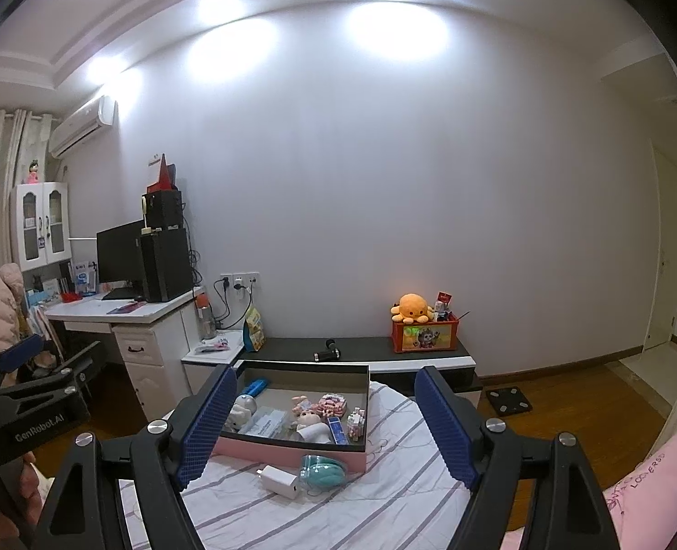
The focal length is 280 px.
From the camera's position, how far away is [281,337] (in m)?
1.590

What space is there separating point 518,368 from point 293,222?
173.6cm

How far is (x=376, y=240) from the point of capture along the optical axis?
4.820 ft

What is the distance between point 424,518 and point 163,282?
1.438 metres

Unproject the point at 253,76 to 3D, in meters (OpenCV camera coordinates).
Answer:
(-0.480, -1.196, 1.321)

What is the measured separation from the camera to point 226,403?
94mm

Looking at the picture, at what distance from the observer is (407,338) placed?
1332mm

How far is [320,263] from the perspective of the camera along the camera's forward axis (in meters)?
1.506

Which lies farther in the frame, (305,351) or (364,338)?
(364,338)

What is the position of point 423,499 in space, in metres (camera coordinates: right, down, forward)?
(0.119, 0.295, 0.274)

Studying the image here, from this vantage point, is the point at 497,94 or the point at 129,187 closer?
the point at 497,94

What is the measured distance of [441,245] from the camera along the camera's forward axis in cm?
145.4

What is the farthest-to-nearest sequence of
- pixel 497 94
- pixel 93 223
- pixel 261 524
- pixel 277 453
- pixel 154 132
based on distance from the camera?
1. pixel 93 223
2. pixel 154 132
3. pixel 497 94
4. pixel 277 453
5. pixel 261 524

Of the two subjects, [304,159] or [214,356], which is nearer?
[214,356]

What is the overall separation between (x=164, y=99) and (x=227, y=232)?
1.109m

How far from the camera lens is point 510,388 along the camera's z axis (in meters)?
1.479

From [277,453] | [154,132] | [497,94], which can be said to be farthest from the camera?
[154,132]

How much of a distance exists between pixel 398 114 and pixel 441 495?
5.210ft

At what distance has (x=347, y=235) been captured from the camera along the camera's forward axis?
4.827ft

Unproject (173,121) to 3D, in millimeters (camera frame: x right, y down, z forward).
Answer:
(-1033, -1016, 1389)

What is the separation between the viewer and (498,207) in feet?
4.566

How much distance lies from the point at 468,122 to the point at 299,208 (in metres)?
1.091

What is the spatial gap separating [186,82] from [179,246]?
44.72 inches
